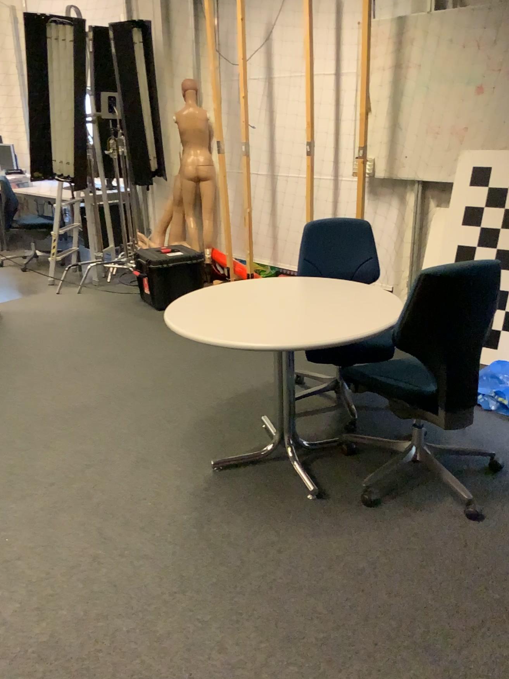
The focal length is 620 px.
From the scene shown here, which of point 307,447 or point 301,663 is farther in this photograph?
point 307,447

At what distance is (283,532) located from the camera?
232 cm

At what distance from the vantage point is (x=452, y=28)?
3770mm

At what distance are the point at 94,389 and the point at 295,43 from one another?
295cm

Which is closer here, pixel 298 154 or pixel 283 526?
pixel 283 526

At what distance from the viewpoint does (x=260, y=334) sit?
7.26 feet

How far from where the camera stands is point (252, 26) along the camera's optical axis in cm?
481

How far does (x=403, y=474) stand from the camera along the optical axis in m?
2.60

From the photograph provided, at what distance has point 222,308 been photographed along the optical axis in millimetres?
2528

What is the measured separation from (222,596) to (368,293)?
1.38 m

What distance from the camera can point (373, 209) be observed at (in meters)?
4.46

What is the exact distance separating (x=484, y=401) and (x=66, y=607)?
7.64ft

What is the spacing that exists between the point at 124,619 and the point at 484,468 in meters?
1.63

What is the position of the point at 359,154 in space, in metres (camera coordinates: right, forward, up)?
(0.72, 4.21, 1.27)

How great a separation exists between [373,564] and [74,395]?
79.3 inches

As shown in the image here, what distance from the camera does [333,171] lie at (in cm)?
457

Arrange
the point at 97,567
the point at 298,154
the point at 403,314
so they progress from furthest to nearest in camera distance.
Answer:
the point at 298,154 → the point at 403,314 → the point at 97,567

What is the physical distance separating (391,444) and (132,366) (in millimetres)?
1741

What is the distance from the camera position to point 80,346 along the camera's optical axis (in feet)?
13.8

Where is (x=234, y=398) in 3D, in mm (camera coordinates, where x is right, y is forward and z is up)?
(-110, 3412, -325)

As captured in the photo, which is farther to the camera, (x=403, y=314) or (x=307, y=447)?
(x=307, y=447)

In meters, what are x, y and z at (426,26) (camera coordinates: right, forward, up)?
(1.08, 3.87, 1.97)

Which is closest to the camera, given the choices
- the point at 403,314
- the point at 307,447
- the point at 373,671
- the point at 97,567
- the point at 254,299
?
the point at 373,671
